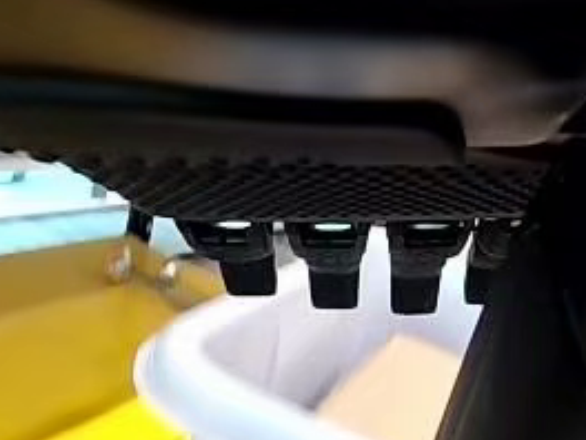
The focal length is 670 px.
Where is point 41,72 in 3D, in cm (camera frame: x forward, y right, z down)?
(6.2, -2.0, -1.1)

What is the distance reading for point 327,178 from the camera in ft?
0.262

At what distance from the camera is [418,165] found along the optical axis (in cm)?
6.9

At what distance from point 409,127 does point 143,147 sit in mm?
25

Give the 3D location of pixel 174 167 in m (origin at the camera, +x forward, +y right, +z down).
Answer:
(0.079, -0.013, -0.005)

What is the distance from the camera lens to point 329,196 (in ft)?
0.282

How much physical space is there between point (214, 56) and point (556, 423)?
42mm

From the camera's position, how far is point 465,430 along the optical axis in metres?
0.067

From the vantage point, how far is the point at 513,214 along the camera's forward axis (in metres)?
0.085

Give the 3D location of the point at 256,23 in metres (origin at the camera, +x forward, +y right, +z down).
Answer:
(0.055, -0.003, -0.014)

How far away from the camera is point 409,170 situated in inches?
2.91

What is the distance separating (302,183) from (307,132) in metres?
0.020

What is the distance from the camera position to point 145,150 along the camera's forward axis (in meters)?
0.068

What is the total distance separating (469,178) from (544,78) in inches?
0.86

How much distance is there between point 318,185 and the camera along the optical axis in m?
0.082

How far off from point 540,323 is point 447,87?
22mm

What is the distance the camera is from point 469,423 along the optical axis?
6.6 centimetres
